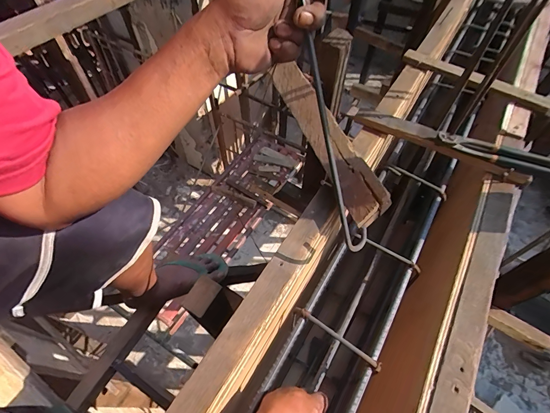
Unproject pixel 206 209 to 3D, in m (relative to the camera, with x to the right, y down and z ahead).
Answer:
(-0.543, 0.020, 2.415)

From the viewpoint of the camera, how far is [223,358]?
39.6 cm

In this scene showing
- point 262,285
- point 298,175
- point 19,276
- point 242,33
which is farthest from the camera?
point 298,175

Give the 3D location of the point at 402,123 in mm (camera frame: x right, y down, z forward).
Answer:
(258, -168, 619)

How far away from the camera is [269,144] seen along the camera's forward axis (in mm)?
2684

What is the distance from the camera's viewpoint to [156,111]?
0.986ft

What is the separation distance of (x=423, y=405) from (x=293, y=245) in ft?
0.861

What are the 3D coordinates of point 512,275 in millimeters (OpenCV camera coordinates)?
(569, 166, 734)

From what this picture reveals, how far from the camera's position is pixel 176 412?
1.183 feet

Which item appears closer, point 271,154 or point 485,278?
point 485,278

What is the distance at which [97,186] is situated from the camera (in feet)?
1.005

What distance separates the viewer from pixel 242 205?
2.350m

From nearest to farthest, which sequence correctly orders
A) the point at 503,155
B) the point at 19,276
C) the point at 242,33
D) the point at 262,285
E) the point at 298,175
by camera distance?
the point at 242,33 → the point at 19,276 → the point at 262,285 → the point at 503,155 → the point at 298,175

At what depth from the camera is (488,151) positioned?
1.848ft

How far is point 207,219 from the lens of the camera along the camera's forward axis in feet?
7.592

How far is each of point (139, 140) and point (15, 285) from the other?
0.231m

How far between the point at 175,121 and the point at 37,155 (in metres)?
0.126

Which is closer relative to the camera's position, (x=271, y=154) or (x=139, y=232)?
(x=139, y=232)

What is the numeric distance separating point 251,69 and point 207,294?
17.44 inches

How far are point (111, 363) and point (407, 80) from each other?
106.3 centimetres

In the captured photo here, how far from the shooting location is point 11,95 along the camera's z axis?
0.251 meters

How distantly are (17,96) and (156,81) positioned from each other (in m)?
0.111

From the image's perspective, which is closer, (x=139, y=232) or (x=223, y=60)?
(x=223, y=60)
